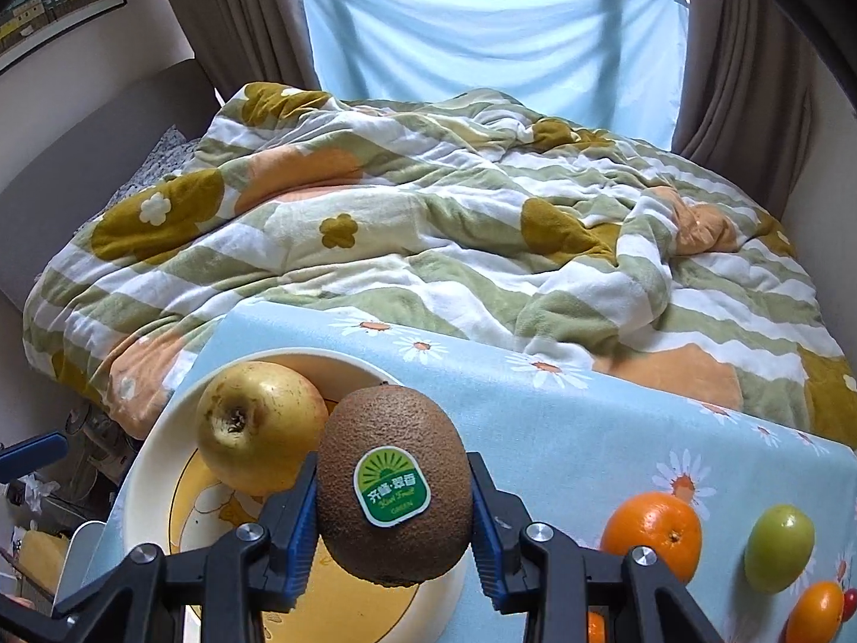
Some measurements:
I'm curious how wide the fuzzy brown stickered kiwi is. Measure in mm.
44 millimeters
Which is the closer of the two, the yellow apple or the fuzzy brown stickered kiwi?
The fuzzy brown stickered kiwi
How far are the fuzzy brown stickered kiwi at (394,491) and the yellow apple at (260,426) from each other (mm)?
87 millimeters
